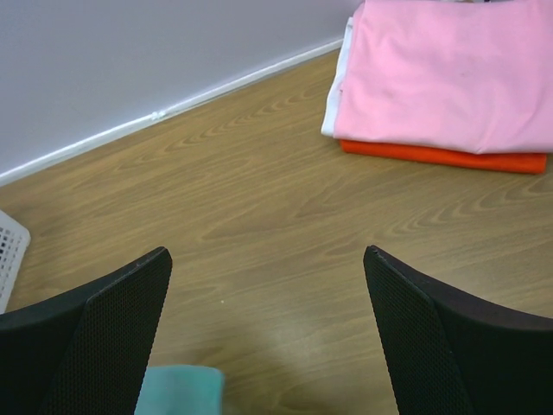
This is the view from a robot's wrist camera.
**How far into the scene is pixel x=349, y=124, counting from the camera?
a: 821 mm
b: 401 mm
c: 1678 mm
d: 3432 mm**
b: 401 mm

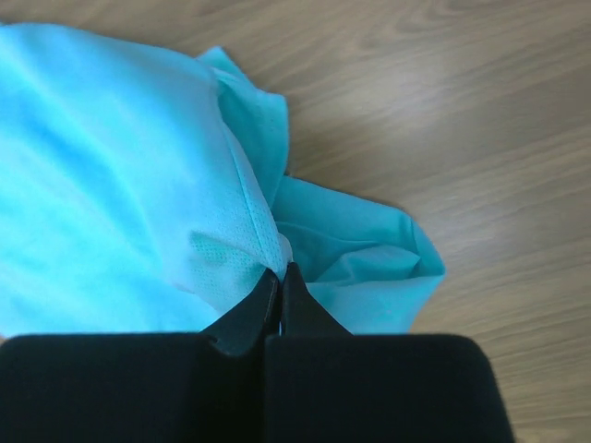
**How far into the scene is pixel x=418, y=167, counting from the camera?
a: 222 mm
b: 454 mm**
a: 222 mm

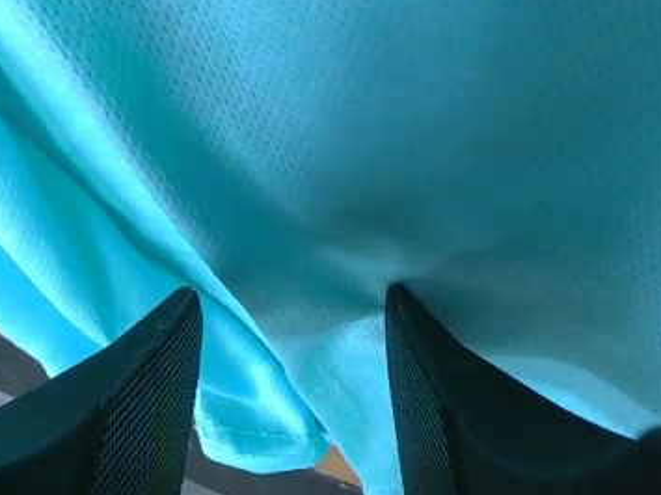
**How far into the scene is pixel x=434, y=41, counting from the camera?
a: 228 mm
b: 363 mm
c: 143 mm
d: 90 mm**
d: 90 mm

